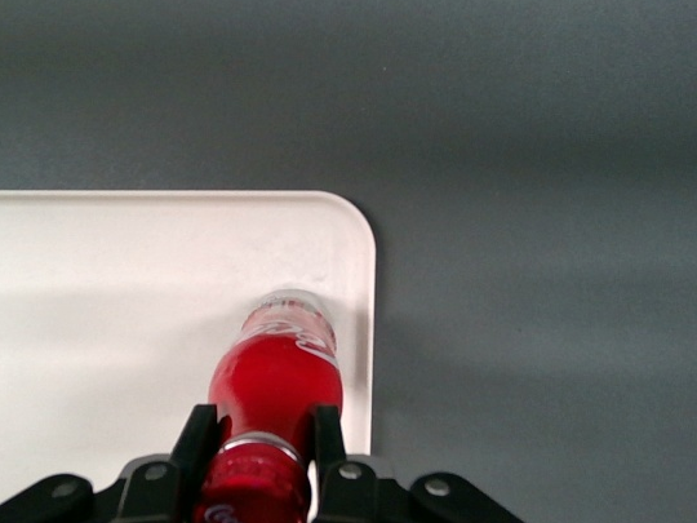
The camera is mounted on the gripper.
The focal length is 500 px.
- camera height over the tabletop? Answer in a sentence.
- The camera is 11.2 in above the tabletop.
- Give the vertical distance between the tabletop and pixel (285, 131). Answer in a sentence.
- Pixel (285, 131) is 0.0 in above the tabletop.
